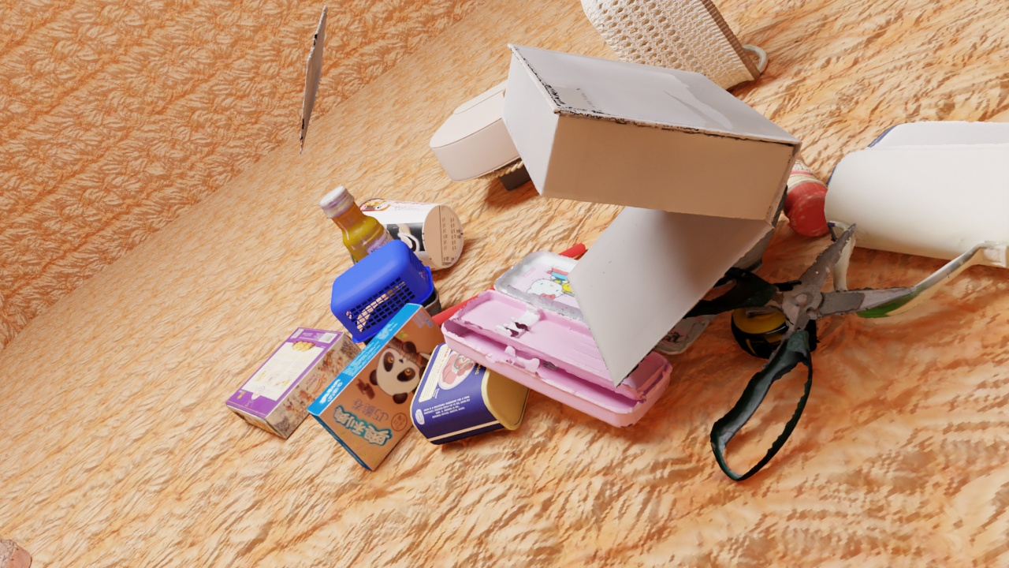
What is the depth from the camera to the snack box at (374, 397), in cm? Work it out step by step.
Edge pixels: (442, 332), (337, 441)
True size across the line of sight ≈ 15.4 cm
Size in the image = √((442 - 337)² + (441 - 332)²) = 151 px
Focal length ≈ 720 px
Distance from the camera = focal length · true size / size in the image = 720 · 15.4 / 151 = 73.4 cm
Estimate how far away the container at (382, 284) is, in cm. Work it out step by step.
Edge pixels: (336, 318), (422, 263)
True size across the line of sight ≈ 11.8 cm
Size in the image = √((422 - 336)² + (318 - 263)²) = 102 px
Distance from the camera = focal length · true size / size in the image = 720 · 11.8 / 102 = 83.3 cm
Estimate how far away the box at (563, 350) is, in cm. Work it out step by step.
Edge pixels: (499, 277), (633, 424)
True size across the line of sight ≈ 17.3 cm
Size in the image = √((633 - 499)² + (424 - 277)²) = 199 px
Distance from the camera = focal length · true size / size in the image = 720 · 17.3 / 199 = 62.6 cm
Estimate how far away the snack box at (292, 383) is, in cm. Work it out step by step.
Edge pixels: (335, 330), (255, 426)
True size across the line of sight ≈ 16.3 cm
Size in the image = √((335 - 255)² + (426 - 330)²) = 125 px
Distance from the camera = focal length · true size / size in the image = 720 · 16.3 / 125 = 93.9 cm
